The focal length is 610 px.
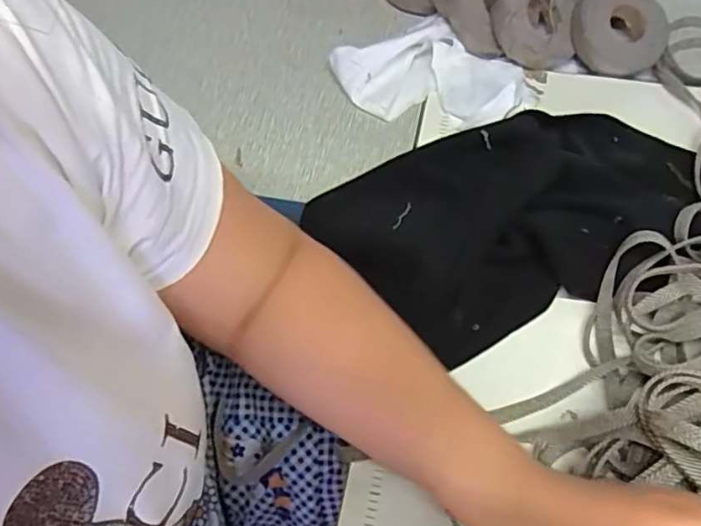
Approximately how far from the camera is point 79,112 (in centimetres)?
24.7

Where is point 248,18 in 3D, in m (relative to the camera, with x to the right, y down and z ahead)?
(-0.102, -0.251, 0.648)

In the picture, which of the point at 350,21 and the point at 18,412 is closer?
the point at 18,412

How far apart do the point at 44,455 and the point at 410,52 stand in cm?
47.4

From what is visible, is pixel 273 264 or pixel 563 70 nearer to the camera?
pixel 273 264

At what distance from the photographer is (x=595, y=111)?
534mm

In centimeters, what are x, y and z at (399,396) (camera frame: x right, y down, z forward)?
(2.7, 7.1, 32.0)

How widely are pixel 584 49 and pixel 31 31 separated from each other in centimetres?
48.6

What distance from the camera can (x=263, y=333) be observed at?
1.161 ft

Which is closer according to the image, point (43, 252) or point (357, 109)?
point (43, 252)

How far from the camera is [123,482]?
29.2cm

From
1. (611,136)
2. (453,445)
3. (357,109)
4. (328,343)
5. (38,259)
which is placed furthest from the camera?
(357,109)

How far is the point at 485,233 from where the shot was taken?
18.13 inches

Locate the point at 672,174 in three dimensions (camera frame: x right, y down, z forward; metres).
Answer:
(0.278, -0.076, 0.498)

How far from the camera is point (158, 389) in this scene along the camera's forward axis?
0.31 metres

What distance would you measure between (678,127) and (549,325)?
22.9 cm

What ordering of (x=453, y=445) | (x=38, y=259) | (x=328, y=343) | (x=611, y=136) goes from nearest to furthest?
(x=38, y=259) → (x=453, y=445) → (x=328, y=343) → (x=611, y=136)

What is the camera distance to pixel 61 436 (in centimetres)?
26.5

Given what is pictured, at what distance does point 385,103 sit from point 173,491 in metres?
0.39

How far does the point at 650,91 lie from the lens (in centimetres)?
55.4

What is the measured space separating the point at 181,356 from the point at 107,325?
0.07 meters

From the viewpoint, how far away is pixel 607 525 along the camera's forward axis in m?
0.24

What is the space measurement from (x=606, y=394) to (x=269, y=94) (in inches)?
15.67
